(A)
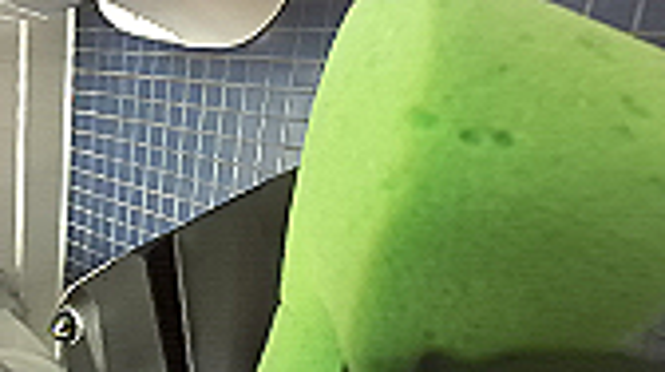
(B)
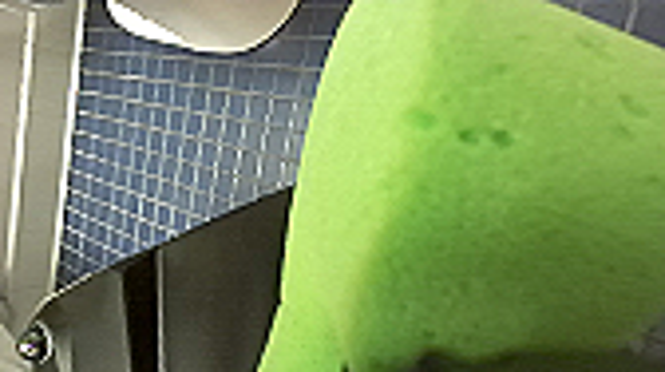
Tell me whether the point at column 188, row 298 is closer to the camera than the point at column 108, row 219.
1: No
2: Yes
2
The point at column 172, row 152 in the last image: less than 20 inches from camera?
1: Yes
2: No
2
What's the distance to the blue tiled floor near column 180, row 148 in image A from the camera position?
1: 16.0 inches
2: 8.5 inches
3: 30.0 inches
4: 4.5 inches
3
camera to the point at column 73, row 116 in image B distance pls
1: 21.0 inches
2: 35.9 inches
2
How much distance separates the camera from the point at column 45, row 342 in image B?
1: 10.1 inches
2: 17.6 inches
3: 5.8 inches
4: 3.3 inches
2
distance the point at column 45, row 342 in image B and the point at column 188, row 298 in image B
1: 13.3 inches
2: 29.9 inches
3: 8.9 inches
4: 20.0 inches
3
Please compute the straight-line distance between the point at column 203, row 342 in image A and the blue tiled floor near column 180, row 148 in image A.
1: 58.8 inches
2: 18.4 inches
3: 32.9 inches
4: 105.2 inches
2
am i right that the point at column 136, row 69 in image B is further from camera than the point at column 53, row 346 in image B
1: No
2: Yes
2
